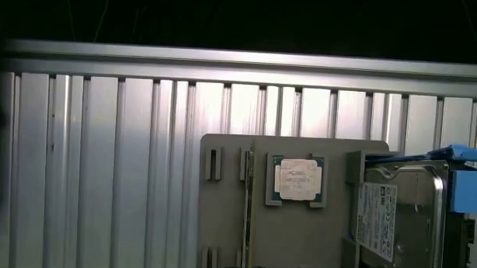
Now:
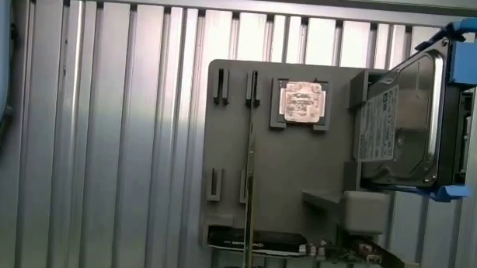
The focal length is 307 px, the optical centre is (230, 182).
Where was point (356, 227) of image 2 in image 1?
out of view
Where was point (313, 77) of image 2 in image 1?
[308, 152]
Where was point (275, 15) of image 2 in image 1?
[268, 85]
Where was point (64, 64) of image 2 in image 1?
[51, 138]
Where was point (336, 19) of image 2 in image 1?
[331, 89]
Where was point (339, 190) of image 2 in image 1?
[337, 266]
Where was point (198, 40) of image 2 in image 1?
[189, 111]
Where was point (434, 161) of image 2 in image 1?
out of view
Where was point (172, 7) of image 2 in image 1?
[161, 79]
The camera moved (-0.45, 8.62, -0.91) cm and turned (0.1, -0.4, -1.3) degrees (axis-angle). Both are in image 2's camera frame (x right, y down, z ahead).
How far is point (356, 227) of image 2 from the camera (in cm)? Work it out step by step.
Same point in image 1: out of view, so can't triangulate
Depth by eye ≈ 21.1 cm
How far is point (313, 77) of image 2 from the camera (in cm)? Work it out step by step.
Same point in image 1: (308, 152)
Lens distortion: small
Corrected for the turn = (308, 152) rotated by (-0.1, 0.4, 1.3) degrees = (311, 154)
Disparity in y = 154 - 77 = 77 px
Pixels from centre = 154 - 182 = -28 px
Depth = (focal length * move down - pixels from centre * move ahead) / disparity = (307 * 8.62 - (-28) * (-0.91)) / 77 = (2646.34 - 25.48) / 77 = 2620.86 / 77 = 34.0 cm
